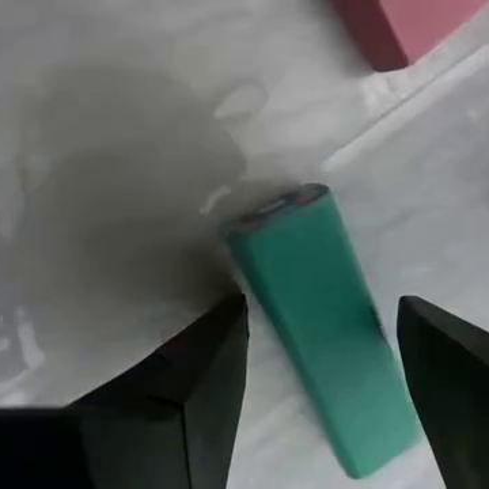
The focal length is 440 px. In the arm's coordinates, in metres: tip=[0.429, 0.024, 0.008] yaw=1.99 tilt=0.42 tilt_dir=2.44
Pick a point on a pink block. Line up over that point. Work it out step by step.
Pink block: pixel (410, 25)
Spot straight below the gripper: (317, 320)
Offset right in the image ≈ 0.017 m
Offset up in the image ≈ 0.067 m
Image right, in the arm's axes = (cos(yaw), sin(yaw)) = (cos(1.99), sin(1.99)) = (-0.407, 0.913)
Image up, in the arm's axes = (-sin(yaw), cos(yaw)) = (-0.913, -0.407)
Move = offset right × image right + offset up × image up = 0.017 × (-0.407, 0.913) + 0.067 × (-0.913, -0.407) = (-0.068, -0.012) m
New position = tip + move = (0.429, 0.024) + (-0.068, -0.012) = (0.361, 0.012) m
Distance to move = √((-0.068)² + (-0.012)²) = 0.069 m
Already lined up (within 0.02 m)? 0.069 ≥ 0.02, so no
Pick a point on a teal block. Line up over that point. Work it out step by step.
Teal block: pixel (318, 344)
Spot straight below the gripper: (317, 320)
Offset right in the image ≈ -0.003 m
Offset up in the image ≈ -0.003 m
Image right, in the arm's axes = (cos(yaw), sin(yaw)) = (cos(1.99), sin(1.99)) = (-0.407, 0.913)
Image up, in the arm's axes = (-sin(yaw), cos(yaw)) = (-0.913, -0.407)
Move = offset right × image right + offset up × image up = -0.003 × (-0.407, 0.913) + (-0.003) × (-0.913, -0.407) = (0.004, -0.002) m
New position = tip + move = (0.429, 0.024) + (0.004, -0.002) = (0.433, 0.022) m
Distance to move = √(0.004² + (-0.002)²) = 0.004 m
Already lined up (within 0.02 m)? 0.004 < 0.02, so yes
